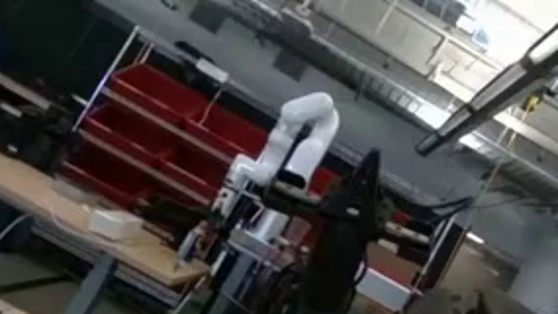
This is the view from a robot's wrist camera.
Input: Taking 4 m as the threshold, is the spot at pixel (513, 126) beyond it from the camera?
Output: yep
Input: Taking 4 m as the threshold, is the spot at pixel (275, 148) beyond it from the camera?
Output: nope
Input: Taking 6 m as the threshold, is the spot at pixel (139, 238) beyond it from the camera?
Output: nope
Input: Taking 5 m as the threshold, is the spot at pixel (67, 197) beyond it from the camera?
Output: nope
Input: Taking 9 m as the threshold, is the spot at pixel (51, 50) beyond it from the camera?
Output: nope
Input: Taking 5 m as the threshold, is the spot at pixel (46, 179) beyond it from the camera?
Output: nope
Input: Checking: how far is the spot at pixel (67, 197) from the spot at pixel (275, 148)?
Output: approximately 0.90 m
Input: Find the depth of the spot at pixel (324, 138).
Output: approximately 2.65 m
